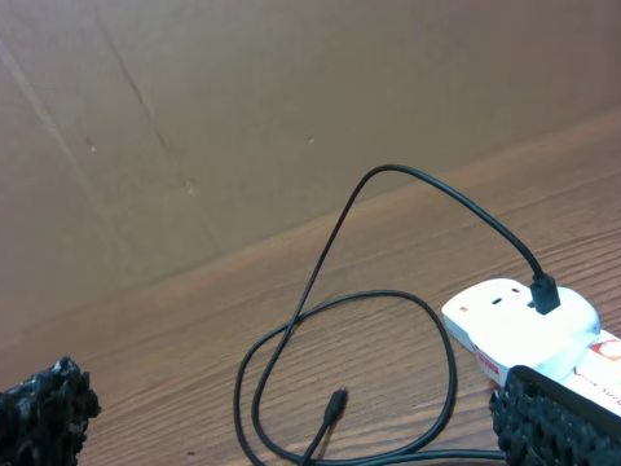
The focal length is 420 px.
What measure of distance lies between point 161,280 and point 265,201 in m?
0.212

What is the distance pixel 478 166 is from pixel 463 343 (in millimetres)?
339

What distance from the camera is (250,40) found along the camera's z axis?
535mm

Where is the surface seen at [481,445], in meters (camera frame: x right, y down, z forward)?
(0.104, 0.129, 0.255)

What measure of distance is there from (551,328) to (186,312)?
420 millimetres

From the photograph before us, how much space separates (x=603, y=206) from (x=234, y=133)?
0.440 meters

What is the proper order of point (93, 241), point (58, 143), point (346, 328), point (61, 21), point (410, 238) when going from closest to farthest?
1. point (346, 328)
2. point (410, 238)
3. point (61, 21)
4. point (58, 143)
5. point (93, 241)

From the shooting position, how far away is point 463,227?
463mm

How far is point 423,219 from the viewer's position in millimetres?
510

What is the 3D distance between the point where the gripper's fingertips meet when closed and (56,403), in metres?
0.049

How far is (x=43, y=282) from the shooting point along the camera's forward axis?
66.7 cm

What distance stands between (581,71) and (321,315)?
0.478 metres

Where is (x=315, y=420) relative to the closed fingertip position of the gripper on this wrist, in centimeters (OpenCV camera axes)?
(0.6, 10.7, 22.2)

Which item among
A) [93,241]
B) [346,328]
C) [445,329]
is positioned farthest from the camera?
[93,241]

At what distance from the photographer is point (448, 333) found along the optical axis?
13.34 inches

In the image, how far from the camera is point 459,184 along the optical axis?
0.555 m

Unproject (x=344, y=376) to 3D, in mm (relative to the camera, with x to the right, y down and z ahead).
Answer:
(28, 117, 343)

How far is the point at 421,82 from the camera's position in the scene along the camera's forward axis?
1.841 ft

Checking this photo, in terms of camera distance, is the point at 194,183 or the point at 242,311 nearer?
the point at 242,311

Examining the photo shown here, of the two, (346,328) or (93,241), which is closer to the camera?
(346,328)

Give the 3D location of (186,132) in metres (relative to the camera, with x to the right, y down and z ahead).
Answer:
(-0.172, -0.140, 0.581)

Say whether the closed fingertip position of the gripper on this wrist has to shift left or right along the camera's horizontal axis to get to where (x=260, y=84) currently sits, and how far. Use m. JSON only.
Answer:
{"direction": "left", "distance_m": 0.064}

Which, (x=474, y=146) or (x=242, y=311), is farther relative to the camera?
(x=474, y=146)

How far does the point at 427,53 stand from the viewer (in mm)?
547

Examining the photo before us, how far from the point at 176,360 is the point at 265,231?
25.0cm

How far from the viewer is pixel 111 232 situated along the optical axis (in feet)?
2.090

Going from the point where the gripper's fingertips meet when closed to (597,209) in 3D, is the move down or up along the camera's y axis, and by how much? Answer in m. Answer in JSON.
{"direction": "up", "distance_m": 0.057}
